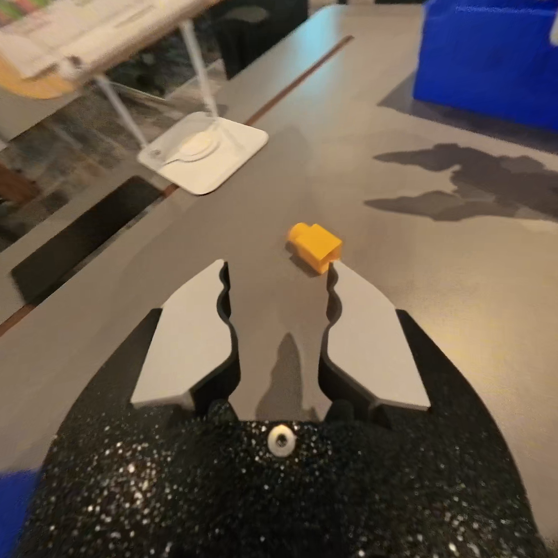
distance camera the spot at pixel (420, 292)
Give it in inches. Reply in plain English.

The depth is 9 inches.

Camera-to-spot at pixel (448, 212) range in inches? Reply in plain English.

Looks like 11 inches.

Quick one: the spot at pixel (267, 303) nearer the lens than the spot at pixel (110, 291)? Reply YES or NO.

YES

